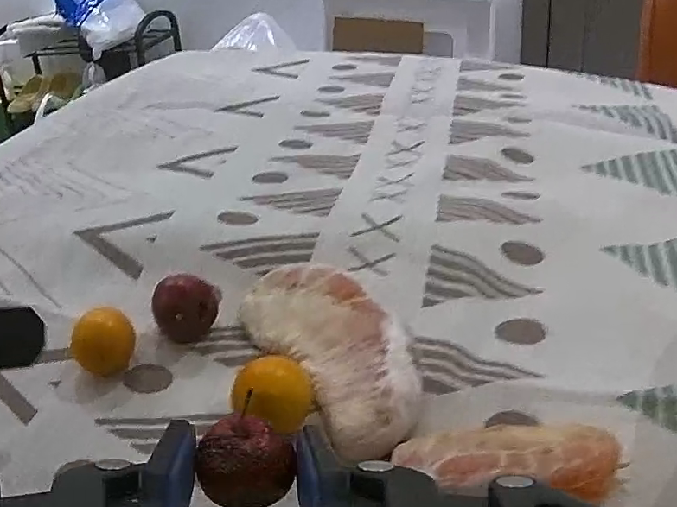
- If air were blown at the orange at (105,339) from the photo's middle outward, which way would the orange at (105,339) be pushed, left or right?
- Left
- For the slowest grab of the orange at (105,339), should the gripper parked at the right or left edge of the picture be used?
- Right
